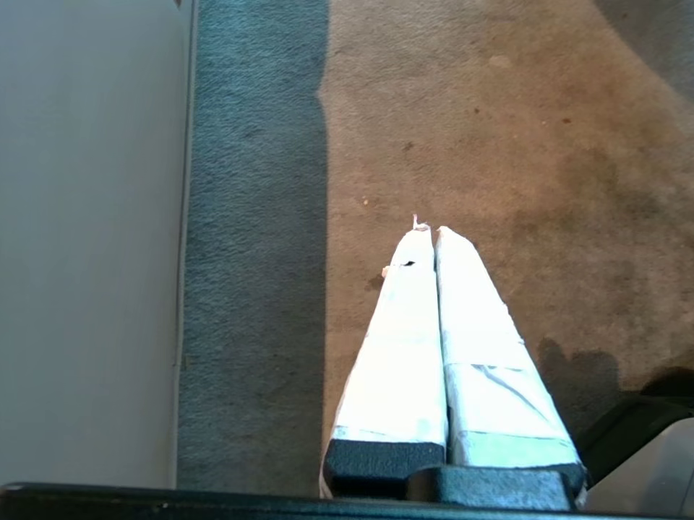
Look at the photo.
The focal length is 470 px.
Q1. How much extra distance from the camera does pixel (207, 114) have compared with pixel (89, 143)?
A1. About 13.4in.

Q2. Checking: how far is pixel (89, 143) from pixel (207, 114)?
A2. About 14.3in.

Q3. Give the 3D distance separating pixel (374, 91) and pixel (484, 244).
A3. About 10.3in.

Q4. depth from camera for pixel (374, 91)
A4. About 25.8in.

